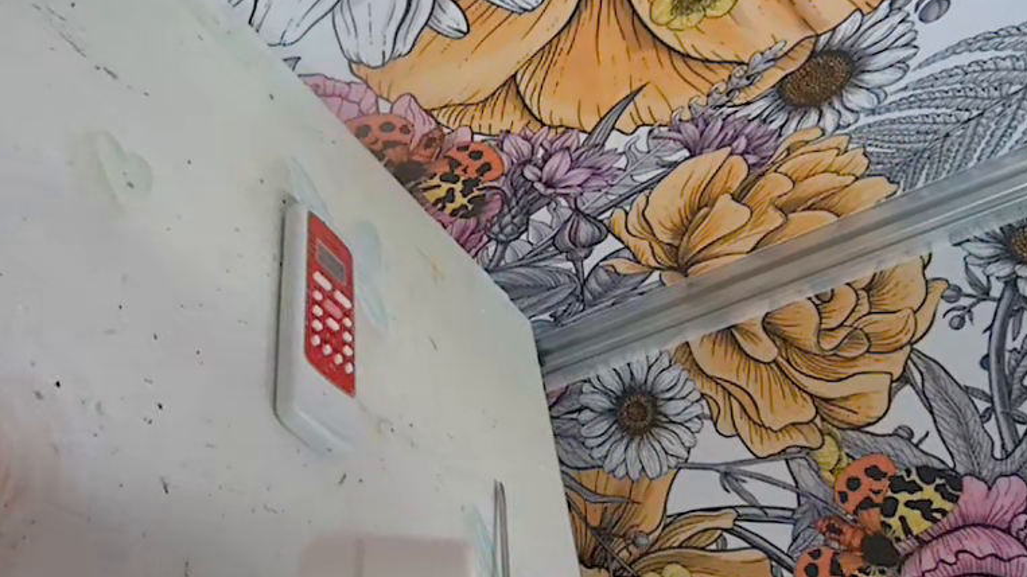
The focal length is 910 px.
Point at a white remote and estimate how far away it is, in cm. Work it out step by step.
Location: (318, 277)
Edges: (310, 205), (318, 451)
Apparent span = √((318 - 310)² + (451 - 205)²) = 246 px
Physical span ≈ 13.2 cm
Depth = focal length · physical span / apparent span = 910 · 13.2 / 246 = 48.8 cm
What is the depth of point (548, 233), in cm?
78.9
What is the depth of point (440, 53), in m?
0.604
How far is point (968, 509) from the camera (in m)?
0.716
